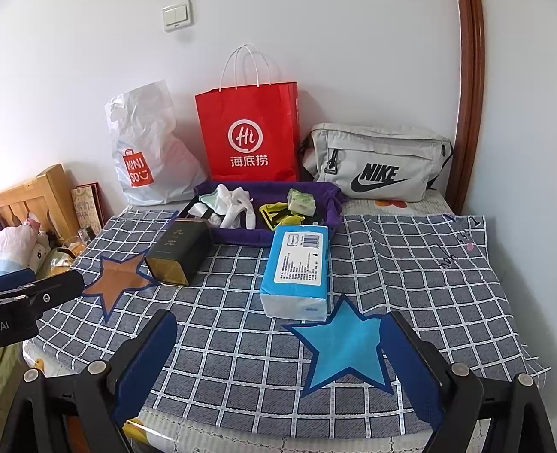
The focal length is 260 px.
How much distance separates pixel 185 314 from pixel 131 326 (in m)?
0.10

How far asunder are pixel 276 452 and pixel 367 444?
0.10m

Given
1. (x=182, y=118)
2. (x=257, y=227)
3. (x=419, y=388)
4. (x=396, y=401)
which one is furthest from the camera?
(x=182, y=118)

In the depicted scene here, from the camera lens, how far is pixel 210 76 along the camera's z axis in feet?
2.09

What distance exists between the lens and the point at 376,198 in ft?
2.06

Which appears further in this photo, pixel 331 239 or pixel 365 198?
pixel 365 198

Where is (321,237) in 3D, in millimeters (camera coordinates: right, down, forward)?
(70, 17, 428)

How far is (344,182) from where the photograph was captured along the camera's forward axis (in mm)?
620

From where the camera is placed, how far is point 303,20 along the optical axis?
1.746ft

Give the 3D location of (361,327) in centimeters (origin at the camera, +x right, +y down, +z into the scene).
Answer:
(11.5, 14.0, 33.6)

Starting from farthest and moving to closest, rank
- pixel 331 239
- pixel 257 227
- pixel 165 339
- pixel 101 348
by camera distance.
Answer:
pixel 257 227 → pixel 331 239 → pixel 101 348 → pixel 165 339

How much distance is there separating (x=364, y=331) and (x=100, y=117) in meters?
0.99

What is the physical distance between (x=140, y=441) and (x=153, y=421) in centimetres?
4.0

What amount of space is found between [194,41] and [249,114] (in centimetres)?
30.4

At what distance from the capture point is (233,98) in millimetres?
562

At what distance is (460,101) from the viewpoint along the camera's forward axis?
576 millimetres

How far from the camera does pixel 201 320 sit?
14.66 inches

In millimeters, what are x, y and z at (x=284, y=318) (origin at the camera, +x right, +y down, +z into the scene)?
(9, 135, 372)

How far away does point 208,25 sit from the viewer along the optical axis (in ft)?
1.81

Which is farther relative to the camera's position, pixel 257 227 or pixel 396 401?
pixel 257 227

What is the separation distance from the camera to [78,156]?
81.1 cm

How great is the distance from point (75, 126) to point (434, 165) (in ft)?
3.93

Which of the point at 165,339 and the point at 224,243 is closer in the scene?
the point at 165,339
